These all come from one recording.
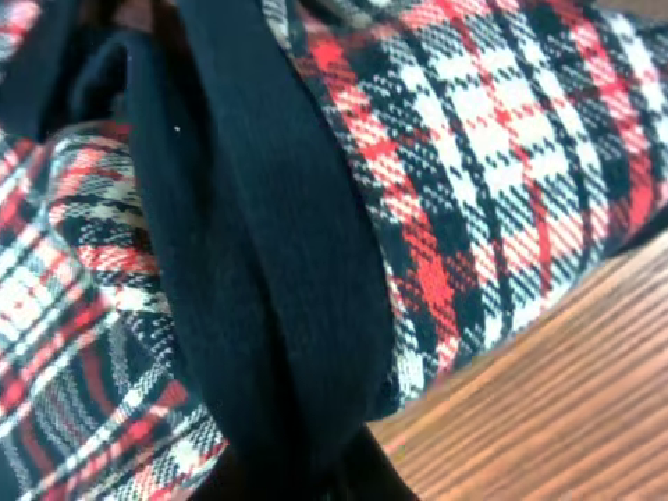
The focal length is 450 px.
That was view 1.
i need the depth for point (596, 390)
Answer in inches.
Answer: 6.4
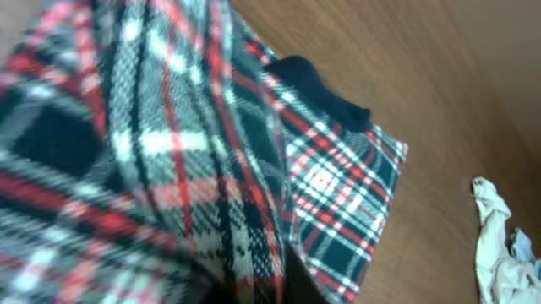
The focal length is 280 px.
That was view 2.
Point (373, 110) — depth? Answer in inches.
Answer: 10.6
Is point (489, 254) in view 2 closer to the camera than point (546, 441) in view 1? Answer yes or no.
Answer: No.
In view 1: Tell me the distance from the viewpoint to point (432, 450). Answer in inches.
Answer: 6.8
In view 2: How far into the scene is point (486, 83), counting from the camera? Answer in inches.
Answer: 16.6
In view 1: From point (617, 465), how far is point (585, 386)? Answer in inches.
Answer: 1.4
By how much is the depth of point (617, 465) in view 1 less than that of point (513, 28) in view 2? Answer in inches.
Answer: 6.8
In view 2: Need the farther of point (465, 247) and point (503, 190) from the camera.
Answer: point (503, 190)
